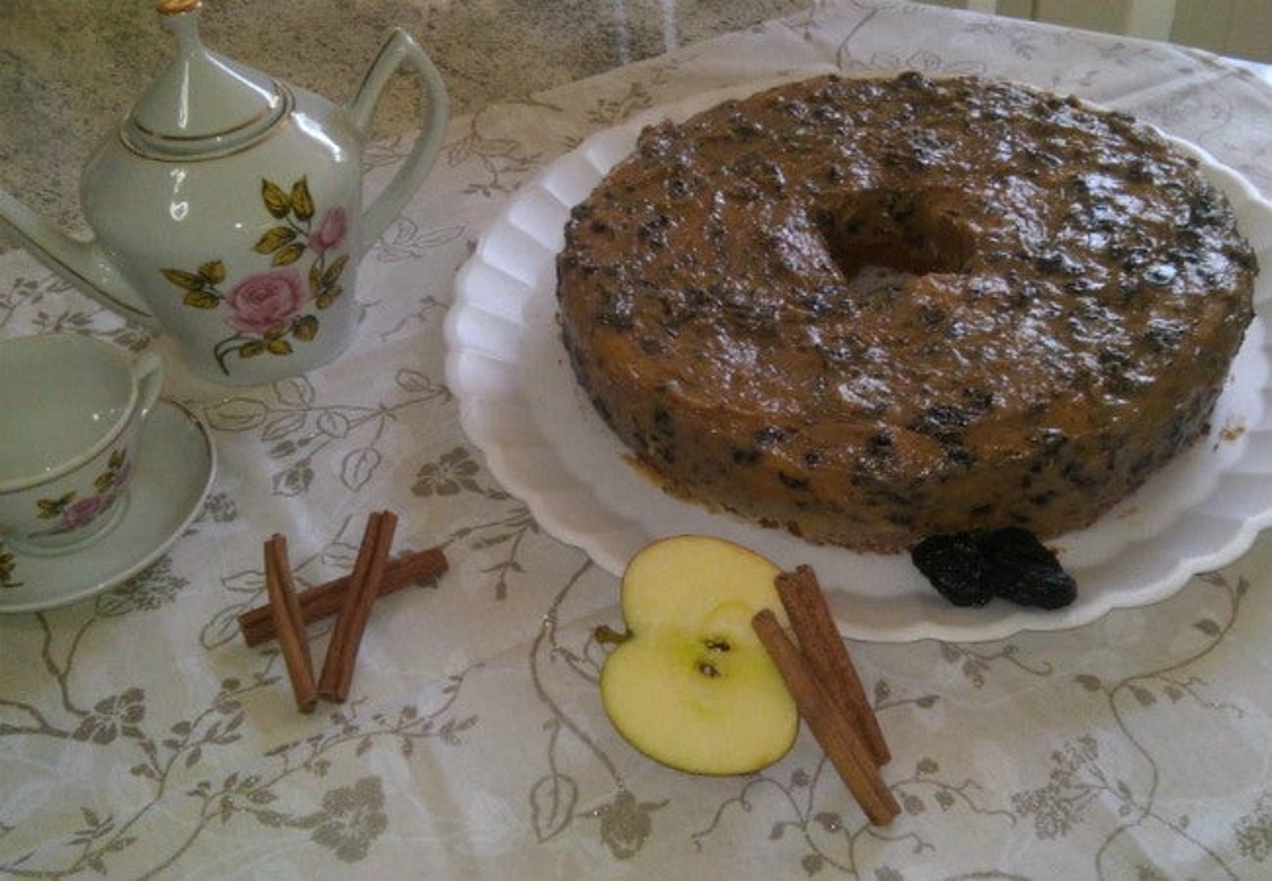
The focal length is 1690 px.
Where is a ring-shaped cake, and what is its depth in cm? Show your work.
Position in the image: (905, 308)
Endpoints: (564, 308), (1251, 308)
Apparent size = 1251 - 564 = 687 px
Real size: about 23.8 cm
Distance from the camera = focal length * real size / apparent size = 1690 * 23.8 / 687 = 58.5 cm
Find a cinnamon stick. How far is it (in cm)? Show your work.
Position in the image: (828, 723)
Endpoints: (758, 613), (889, 821)
Apparent size = sqrt((889 - 758)^2 + (821 - 613)^2) = 246 px
Real size: about 7.2 cm
Distance from the camera = focal length * real size / apparent size = 1690 * 7.2 / 246 = 49.5 cm
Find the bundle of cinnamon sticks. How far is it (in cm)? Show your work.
Position in the image: (828, 690)
Endpoints: (779, 574), (885, 825)
Apparent size = sqrt((885 - 779)^2 + (825 - 574)^2) = 272 px
Real size: about 8.2 cm
Distance from the camera = focal length * real size / apparent size = 1690 * 8.2 / 272 = 50.9 cm
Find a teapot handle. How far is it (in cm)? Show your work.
Position in the image: (423, 141)
Endpoints: (364, 251), (409, 36)
Apparent size = sqrt((409 - 364)^2 + (251 - 36)^2) = 220 px
Real size: about 8.5 cm
Distance from the camera = focal length * real size / apparent size = 1690 * 8.5 / 220 = 65.3 cm
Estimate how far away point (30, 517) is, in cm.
54.9
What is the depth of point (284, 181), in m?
0.59
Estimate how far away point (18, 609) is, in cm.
55.3
